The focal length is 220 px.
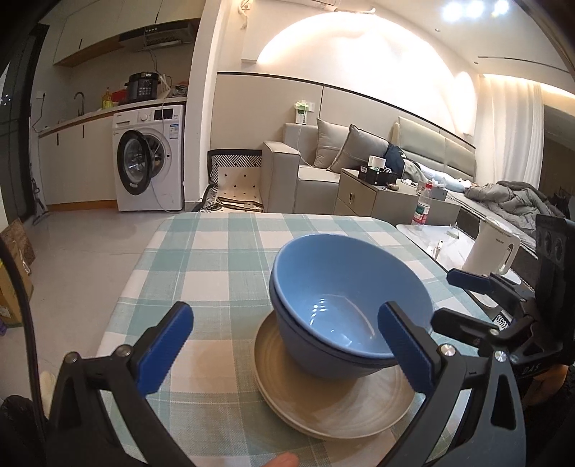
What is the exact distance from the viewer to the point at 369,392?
0.613 feet

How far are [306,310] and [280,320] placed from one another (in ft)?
0.244

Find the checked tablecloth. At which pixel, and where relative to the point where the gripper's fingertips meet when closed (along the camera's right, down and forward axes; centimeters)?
(216, 266), offset (-12.8, 1.6, 25.9)

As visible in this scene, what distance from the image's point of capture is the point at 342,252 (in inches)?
10.47

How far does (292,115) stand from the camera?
1.920 meters

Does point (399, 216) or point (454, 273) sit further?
point (399, 216)

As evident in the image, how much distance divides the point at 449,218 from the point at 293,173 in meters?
1.078

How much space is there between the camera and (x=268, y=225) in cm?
56.1

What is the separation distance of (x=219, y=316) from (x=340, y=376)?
190mm

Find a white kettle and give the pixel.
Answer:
(492, 251)

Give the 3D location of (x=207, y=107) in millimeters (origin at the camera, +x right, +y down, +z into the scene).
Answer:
(-642, -1071, 1484)

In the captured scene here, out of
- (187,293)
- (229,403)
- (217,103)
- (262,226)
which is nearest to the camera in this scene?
(229,403)

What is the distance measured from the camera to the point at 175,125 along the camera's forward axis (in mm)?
1299

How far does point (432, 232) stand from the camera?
932mm

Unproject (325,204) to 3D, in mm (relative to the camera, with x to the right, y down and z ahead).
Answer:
(288, -248, 1594)

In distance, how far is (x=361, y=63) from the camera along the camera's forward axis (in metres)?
1.733

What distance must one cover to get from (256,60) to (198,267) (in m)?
2.104

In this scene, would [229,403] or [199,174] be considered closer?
[229,403]

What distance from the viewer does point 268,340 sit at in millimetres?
227
